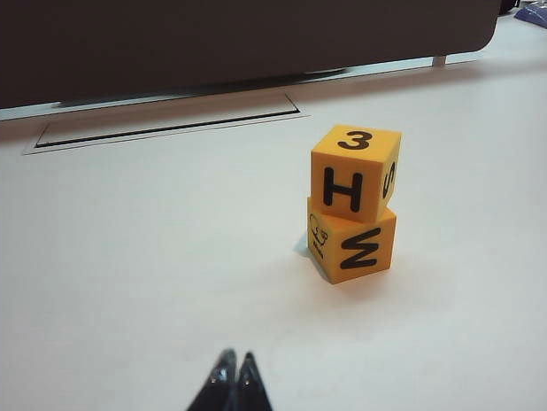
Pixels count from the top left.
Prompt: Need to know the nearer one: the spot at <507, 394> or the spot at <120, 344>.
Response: When the spot at <507, 394> and the spot at <120, 344> are compared by distance to the camera, the closer is the spot at <507, 394>.

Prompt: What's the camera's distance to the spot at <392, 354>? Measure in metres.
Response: The camera depth at the spot at <392, 354> is 0.253 metres.

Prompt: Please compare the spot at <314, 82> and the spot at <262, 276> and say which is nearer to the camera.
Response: Measured from the camera, the closer of the spot at <314, 82> and the spot at <262, 276> is the spot at <262, 276>.

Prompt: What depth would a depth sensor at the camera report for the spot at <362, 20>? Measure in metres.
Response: The distance between the lens and the spot at <362, 20> is 0.686 metres.

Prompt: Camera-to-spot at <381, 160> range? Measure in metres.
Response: From where the picture was taken, the spot at <381, 160> is about 0.258 metres away.

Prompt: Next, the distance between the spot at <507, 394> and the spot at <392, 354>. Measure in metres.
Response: The spot at <507, 394> and the spot at <392, 354> sit about 0.065 metres from each other.

